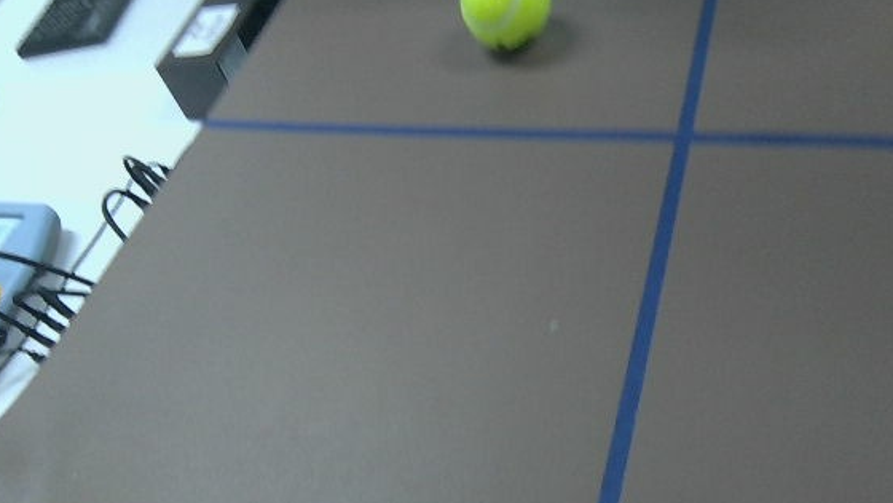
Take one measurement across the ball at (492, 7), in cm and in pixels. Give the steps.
True size ≈ 6.7 cm
Opposite edges: (461, 7), (549, 7)
Apparent size = 549 − 461 = 88 px
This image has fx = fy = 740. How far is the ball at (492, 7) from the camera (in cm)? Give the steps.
Depth = focal length × true size ÷ apparent size = 740 × 6.7 ÷ 88 = 56.3 cm
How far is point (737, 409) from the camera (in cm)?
37.8
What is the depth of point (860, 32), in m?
0.515
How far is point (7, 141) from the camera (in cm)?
91.9
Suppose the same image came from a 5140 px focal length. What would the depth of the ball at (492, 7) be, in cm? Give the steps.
Depth = focal length × true size ÷ apparent size = 5140 × 6.7 ÷ 88 = 391.3 cm
